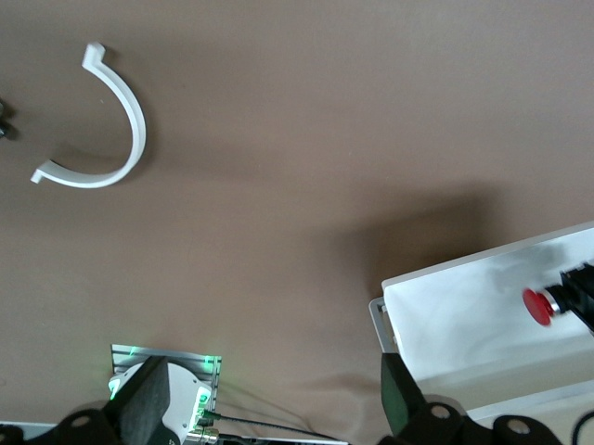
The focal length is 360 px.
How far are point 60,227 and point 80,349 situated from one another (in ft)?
0.855

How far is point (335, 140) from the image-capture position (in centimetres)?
46.0

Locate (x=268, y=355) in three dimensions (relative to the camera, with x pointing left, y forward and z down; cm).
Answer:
(5.8, 66.4, 23.9)

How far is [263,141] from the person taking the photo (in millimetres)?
457

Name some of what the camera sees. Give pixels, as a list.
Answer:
- drawer [455, 320]

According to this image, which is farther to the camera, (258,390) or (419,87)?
(258,390)

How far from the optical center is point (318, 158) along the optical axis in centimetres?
47.1

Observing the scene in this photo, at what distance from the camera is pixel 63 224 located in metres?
0.508

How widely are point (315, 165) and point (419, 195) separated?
0.155 meters

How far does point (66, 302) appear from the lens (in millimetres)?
583

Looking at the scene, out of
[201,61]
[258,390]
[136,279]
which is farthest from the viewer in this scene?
[258,390]

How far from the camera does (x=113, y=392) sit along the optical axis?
664mm

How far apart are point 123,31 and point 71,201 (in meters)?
0.240

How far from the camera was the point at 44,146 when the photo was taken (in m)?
0.450

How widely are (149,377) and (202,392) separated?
24.30 inches

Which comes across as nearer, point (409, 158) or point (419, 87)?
point (419, 87)

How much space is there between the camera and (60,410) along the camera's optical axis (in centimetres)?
72.9

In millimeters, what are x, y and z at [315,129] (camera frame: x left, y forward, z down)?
(-19, 451, -122)
